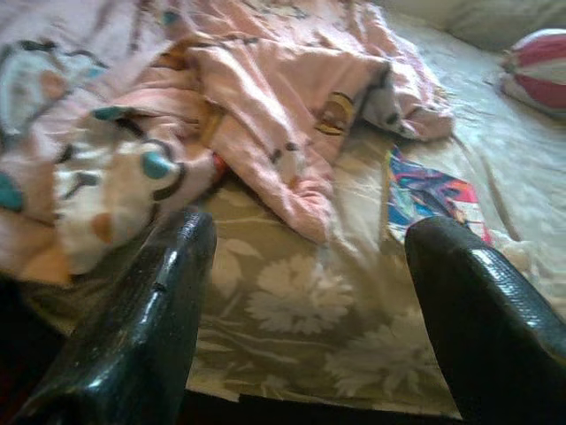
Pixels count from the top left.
Can you tell how far the book near (x=432, y=194) is from the camera? No need to be exact.

20 inches

I need to know if the blanket near (x=178, y=98) is closer than 30 inches to the camera.

yes

Say the depth of the spot at (x=255, y=148). No need to be exact.

15 inches

